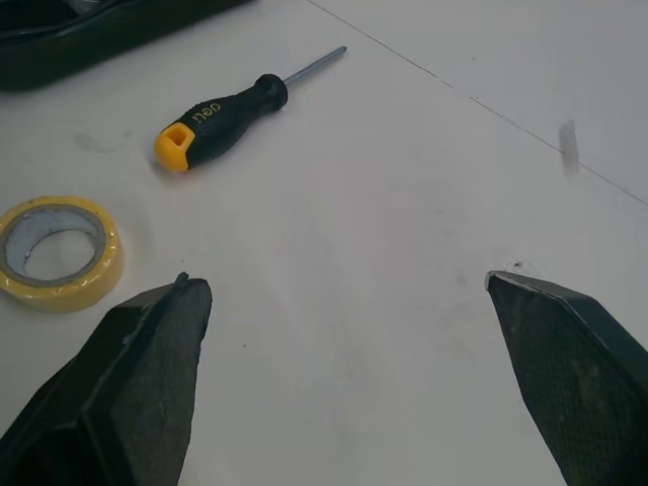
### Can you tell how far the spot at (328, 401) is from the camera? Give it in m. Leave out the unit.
0.184

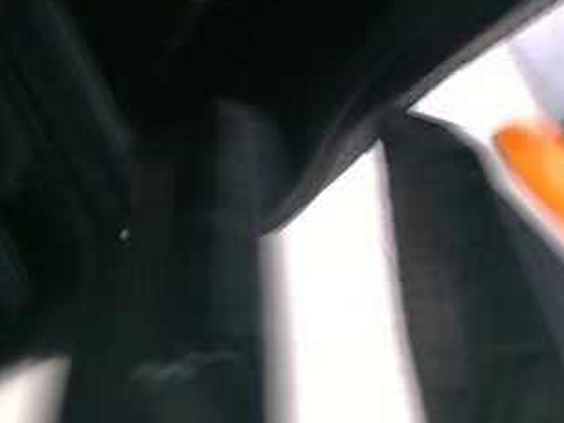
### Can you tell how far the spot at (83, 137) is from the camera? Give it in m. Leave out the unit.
0.104

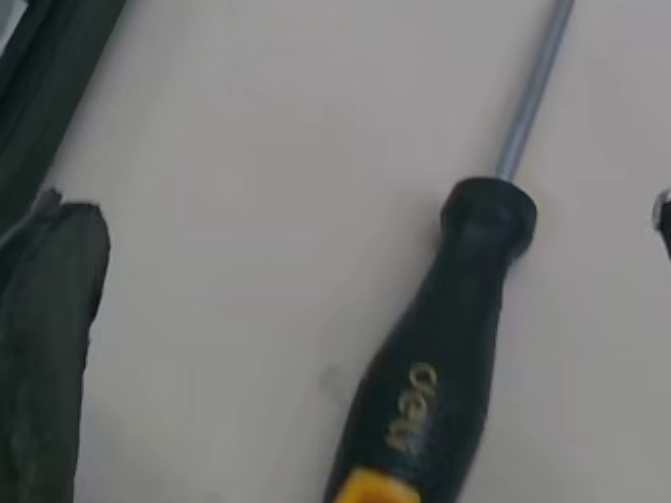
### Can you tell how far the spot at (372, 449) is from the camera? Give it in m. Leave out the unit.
0.163

